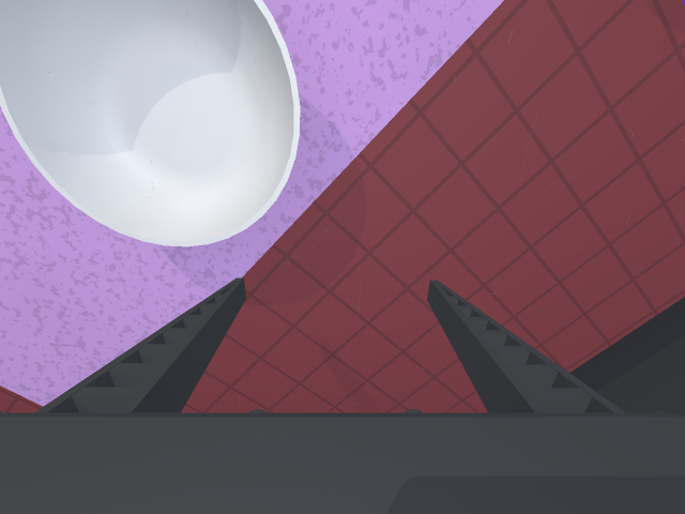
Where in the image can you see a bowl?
(153, 110)

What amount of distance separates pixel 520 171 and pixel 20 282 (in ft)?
1.173

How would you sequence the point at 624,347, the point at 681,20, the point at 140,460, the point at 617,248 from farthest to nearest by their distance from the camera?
the point at 624,347 → the point at 617,248 → the point at 681,20 → the point at 140,460

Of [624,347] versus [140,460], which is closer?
[140,460]

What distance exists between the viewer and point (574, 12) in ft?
0.482

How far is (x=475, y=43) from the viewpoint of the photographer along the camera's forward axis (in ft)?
0.493

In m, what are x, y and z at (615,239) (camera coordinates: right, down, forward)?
(0.204, -0.013, 0.197)

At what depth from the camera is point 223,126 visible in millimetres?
156

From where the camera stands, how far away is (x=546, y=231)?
192 mm

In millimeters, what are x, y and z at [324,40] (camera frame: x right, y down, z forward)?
(-10, -120, 147)

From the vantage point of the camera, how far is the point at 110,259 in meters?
0.186

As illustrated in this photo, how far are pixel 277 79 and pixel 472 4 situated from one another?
0.375 feet

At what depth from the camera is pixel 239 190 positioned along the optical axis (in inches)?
6.38

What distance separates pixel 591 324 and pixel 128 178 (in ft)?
1.181

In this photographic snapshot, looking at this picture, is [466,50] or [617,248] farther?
[617,248]

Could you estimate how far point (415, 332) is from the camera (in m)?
0.219

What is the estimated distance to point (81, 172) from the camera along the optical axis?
0.479ft

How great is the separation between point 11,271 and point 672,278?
1.632 feet
